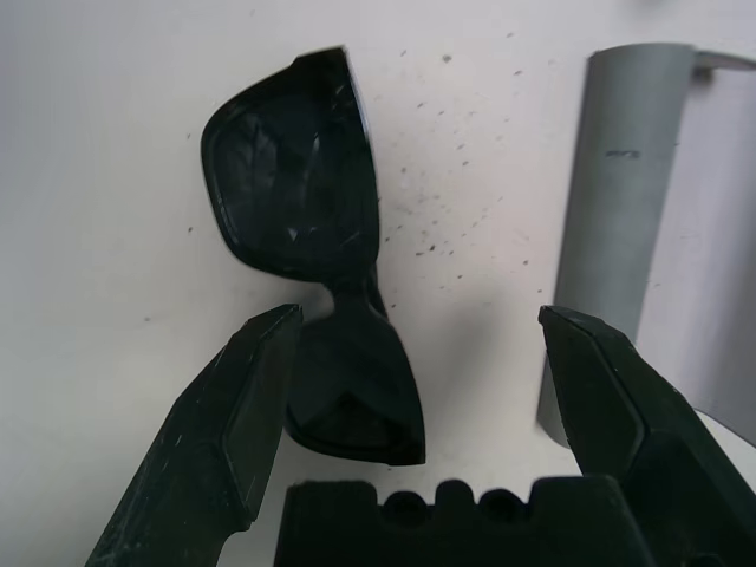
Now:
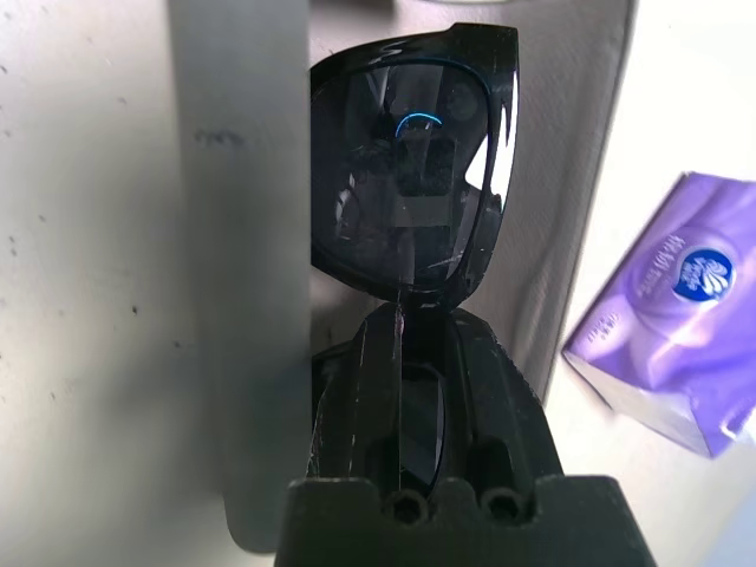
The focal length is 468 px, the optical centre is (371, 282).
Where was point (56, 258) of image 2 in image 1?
[504, 225]
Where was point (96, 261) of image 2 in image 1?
[520, 230]
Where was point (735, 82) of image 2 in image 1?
out of view
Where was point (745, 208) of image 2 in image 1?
out of view
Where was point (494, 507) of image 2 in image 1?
on the gripper
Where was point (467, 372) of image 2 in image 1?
on the gripper
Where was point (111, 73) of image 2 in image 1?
[555, 127]
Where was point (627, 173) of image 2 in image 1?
out of view
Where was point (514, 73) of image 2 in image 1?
moved
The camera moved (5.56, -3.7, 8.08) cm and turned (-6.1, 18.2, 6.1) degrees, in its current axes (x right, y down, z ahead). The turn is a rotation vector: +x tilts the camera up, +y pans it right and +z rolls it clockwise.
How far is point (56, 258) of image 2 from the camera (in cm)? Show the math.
Same point in image 1: (504, 225)
Lens distortion: small
With the camera's turn undone = (504, 225) rotated by (6.1, -18.2, -6.1) degrees = (344, 170)
Disparity in x = 344 - 56 = 288 px
Pixels from centre = 344 - 371 = -27 px
Depth = (focal length · move right - pixels from centre · move ahead) / disparity = (468 · 5.56 - (-27) · 8.08) / 288 = (2602.08 - (-218.16)) / 288 = 2820.24 / 288 = 9.8 cm
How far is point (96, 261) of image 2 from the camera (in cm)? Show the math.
Same point in image 1: (520, 230)
Lens distortion: small
With the camera's turn undone = (520, 230) rotated by (6.1, -18.2, -6.1) degrees = (359, 175)
Disparity in x = 359 - 96 = 263 px
Pixels from centre = 359 - 371 = -12 px
Depth = (focal length · move right - pixels from centre · move ahead) / disparity = (468 · 5.56 - (-12) · 8.08) / 263 = (2602.08 - (-96.96)) / 263 = 2699.04 / 263 = 10.3 cm
